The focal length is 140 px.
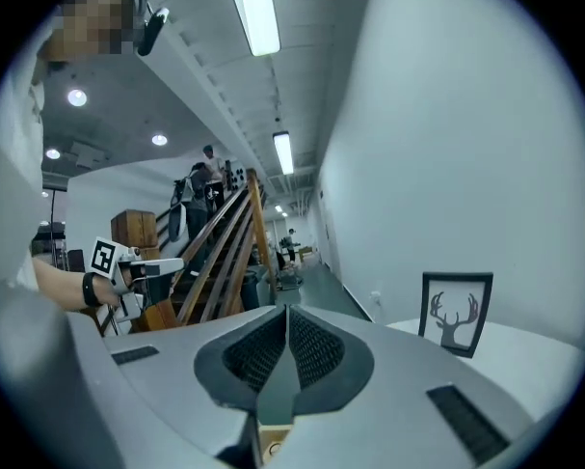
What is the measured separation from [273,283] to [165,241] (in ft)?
6.123

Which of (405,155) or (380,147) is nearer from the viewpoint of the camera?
(405,155)

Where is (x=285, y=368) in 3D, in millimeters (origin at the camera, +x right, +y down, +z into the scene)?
(-52, 1121, 967)

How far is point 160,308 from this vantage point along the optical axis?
0.432 m

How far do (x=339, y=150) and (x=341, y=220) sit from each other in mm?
877

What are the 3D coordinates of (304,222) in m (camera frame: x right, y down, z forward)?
(0.398, -0.415, 5.002)

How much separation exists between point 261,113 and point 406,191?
5.840 feet

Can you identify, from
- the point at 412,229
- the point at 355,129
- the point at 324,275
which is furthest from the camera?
the point at 324,275

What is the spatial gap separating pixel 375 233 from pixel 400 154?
23.67 inches

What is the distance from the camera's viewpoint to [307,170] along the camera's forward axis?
9.304ft

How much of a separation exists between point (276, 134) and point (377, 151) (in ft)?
4.017

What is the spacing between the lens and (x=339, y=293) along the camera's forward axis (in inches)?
87.20

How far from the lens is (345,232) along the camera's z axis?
180.3 centimetres

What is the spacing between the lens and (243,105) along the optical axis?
50.32 inches

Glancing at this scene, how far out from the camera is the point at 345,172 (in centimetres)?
141.2

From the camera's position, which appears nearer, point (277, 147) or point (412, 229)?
point (412, 229)

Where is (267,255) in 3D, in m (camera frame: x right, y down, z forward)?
(-0.412, 0.341, 2.365)

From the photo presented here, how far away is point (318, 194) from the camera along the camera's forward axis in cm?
327.4

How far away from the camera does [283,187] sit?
365.7 centimetres

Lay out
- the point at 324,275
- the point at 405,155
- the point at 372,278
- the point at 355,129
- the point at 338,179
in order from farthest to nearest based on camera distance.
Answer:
the point at 324,275 → the point at 338,179 → the point at 372,278 → the point at 355,129 → the point at 405,155

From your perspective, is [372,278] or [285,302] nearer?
[372,278]

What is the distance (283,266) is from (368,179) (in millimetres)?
2476

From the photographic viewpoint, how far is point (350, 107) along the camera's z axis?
2.989ft
